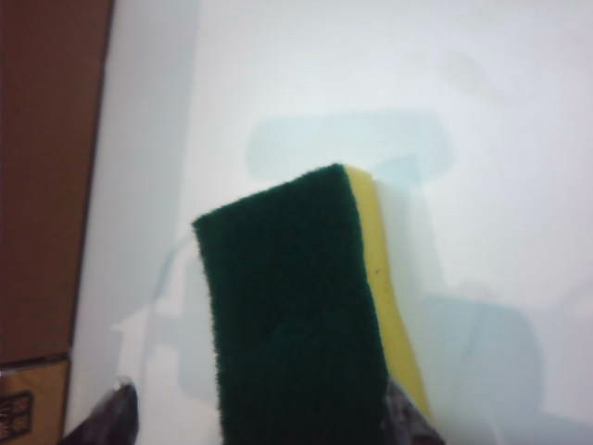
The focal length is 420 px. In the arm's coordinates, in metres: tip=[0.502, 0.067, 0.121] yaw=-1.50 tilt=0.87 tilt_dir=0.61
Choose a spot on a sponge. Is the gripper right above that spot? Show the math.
Sponge: pixel (311, 342)
Going straight down, the gripper lands at: (350, 360)
Offset right in the picture ≈ -0.015 m
Offset up in the picture ≈ 0.004 m
Picture right, in the arm's axes = (cos(yaw), sin(yaw)) = (cos(-1.50), sin(-1.50)) = (0.071, -0.997)
Picture up, in the arm's axes = (-sin(yaw), cos(yaw)) = (0.997, 0.071)
Move = offset right × picture right + offset up × picture up = -0.015 × (0.071, -0.997) + 0.004 × (0.997, 0.071) = (0.003, 0.015) m
Target = tip + move = (0.502, 0.067) + (0.003, 0.015) = (0.505, 0.082) m
Distance to move = √(0.003² + 0.015²) = 0.015 m
Lined up (within 0.02 m)? 0.015 < 0.02, so yes
